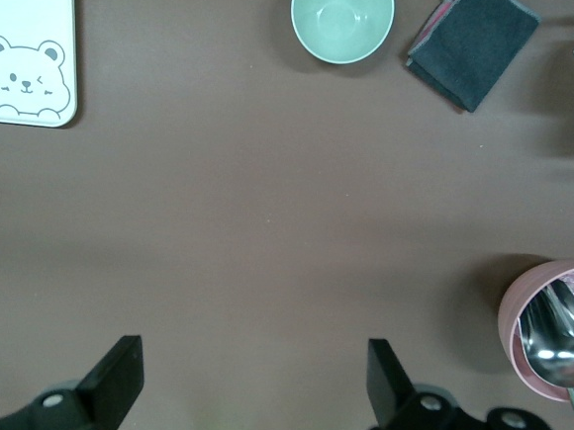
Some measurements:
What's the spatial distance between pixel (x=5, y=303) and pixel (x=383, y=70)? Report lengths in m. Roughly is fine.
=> ~0.66 m
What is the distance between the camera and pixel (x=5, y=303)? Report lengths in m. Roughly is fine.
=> ~0.58 m
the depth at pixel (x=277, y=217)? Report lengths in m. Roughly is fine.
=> ~0.55 m
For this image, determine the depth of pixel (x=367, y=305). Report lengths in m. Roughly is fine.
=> ~0.59 m
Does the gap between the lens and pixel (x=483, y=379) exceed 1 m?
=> no
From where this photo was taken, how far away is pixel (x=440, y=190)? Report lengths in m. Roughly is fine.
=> ~0.54 m
